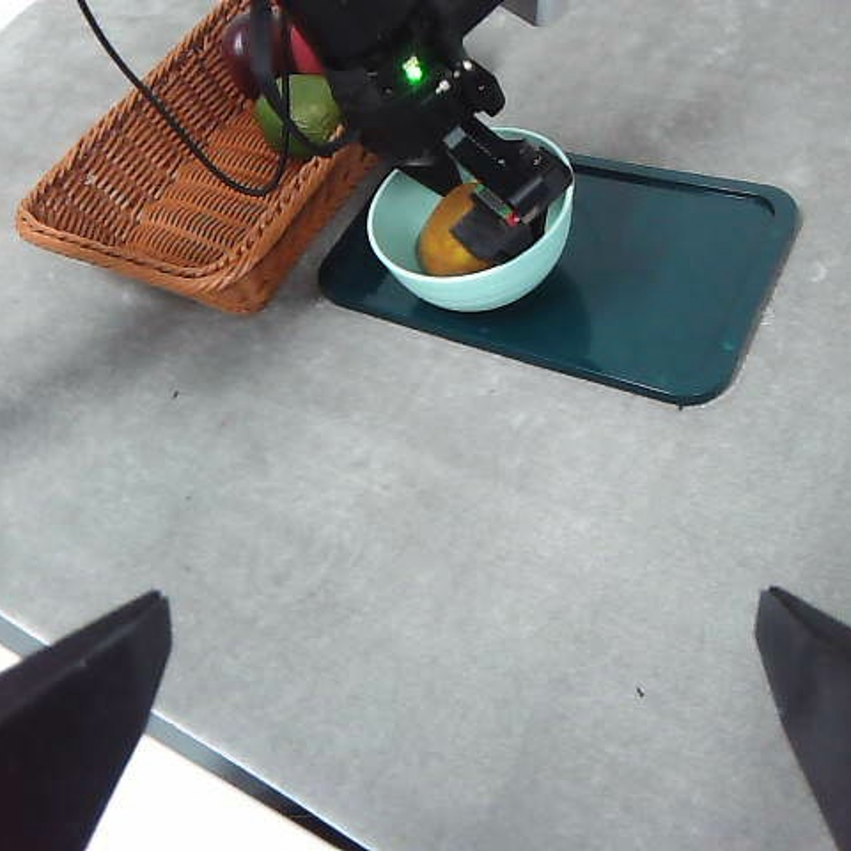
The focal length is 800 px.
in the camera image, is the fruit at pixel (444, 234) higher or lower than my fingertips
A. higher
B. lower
A
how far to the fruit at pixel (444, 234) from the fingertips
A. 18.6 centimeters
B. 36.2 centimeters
B
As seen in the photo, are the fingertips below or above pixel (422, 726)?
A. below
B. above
B
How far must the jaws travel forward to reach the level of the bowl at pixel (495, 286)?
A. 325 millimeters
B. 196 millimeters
A
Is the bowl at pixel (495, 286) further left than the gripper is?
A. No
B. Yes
A
